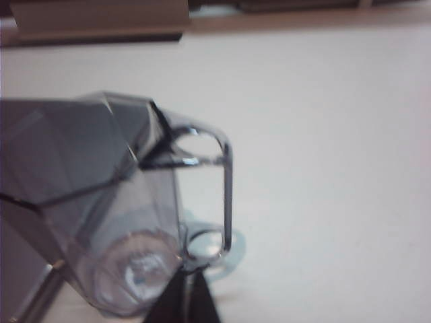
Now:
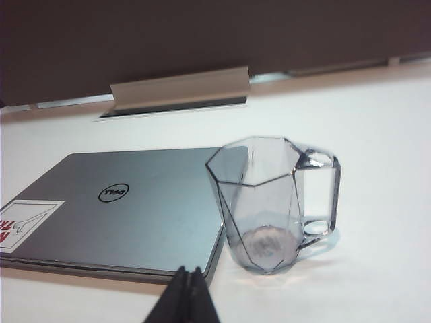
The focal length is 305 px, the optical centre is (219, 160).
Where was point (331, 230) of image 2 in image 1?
[226, 251]
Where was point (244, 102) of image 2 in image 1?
[176, 40]
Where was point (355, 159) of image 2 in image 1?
[293, 130]
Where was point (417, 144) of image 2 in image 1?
[376, 113]
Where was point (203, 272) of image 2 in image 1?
[13, 318]
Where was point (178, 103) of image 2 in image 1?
[98, 35]
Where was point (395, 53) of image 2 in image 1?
out of view
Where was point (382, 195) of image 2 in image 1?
[318, 187]
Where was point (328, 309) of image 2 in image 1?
out of view
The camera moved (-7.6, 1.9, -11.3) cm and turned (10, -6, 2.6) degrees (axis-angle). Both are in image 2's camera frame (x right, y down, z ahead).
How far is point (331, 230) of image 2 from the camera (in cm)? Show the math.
Same point in image 1: (226, 251)
Lens distortion: small
With the camera's turn undone = (226, 251) rotated by (-10, 6, -2.6) degrees = (266, 313)
Disparity in y = 313 - 230 = 83 px
Pixels from centre = 313 - 160 = 153 px
Depth = (focal length * move down - pixels from centre * move ahead) / disparity = (305 * 1.9 - 153 * (-11.3)) / 83 = (579.5 - (-1728.9)) / 83 = 2308.4 / 83 = 27.8 cm
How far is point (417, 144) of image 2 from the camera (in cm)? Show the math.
Same point in image 1: (376, 113)
Lens distortion: small
With the camera's turn undone = (376, 113) rotated by (-10, 6, -2.6) degrees = (415, 157)
Disparity in y = 157 - 144 = 13 px
Pixels from centre = 157 - 160 = -3 px
Depth = (focal length * move down - pixels from centre * move ahead) / disparity = (305 * 1.9 - (-3) * (-11.3)) / 13 = (579.5 - 33.9) / 13 = 545.6 / 13 = 42.0 cm
